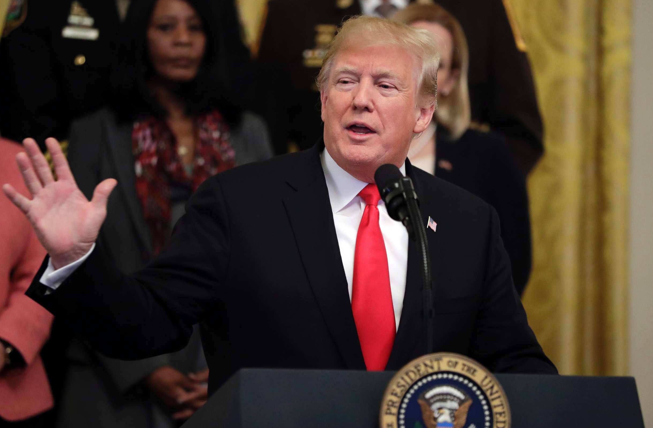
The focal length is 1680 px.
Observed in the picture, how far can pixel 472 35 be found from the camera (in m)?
7.44

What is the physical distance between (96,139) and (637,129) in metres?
3.05

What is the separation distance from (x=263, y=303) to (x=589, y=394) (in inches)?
40.9

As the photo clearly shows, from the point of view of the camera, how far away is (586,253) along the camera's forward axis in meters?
8.07

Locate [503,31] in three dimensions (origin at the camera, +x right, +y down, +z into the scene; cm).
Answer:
(80, -82, 762)

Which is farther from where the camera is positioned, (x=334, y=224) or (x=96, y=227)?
(x=334, y=224)

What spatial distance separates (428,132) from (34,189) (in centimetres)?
398

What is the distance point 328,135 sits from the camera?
4086 millimetres

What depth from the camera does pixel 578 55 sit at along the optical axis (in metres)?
8.07

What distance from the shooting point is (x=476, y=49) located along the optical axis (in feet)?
24.4

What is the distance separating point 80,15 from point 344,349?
336cm

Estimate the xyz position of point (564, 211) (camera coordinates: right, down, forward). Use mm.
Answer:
(1126, -14, 7972)

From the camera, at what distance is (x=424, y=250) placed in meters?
2.90

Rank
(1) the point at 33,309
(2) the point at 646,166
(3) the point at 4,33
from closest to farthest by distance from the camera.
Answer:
(1) the point at 33,309
(3) the point at 4,33
(2) the point at 646,166

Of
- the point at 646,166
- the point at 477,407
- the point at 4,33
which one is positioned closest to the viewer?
the point at 477,407

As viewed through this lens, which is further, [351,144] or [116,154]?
[116,154]

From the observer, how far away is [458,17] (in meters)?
7.46

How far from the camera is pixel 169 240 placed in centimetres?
380

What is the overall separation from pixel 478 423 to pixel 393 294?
123 cm

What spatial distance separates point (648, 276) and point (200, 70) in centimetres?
271

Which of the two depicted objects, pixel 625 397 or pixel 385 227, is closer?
pixel 625 397

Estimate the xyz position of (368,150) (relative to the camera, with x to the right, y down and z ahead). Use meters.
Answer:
(0.10, -0.15, 3.95)

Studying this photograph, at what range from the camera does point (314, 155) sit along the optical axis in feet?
13.6
